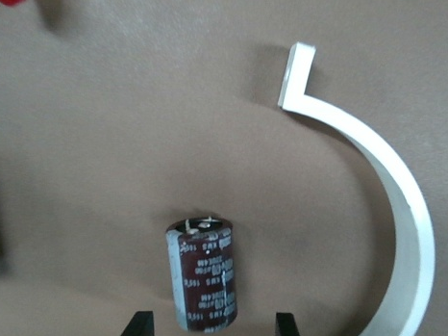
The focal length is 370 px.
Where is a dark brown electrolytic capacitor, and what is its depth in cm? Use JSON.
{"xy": [205, 274], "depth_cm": 16.3}
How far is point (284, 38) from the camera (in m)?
0.17
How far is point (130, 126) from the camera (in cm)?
17.4
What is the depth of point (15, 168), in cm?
17.9
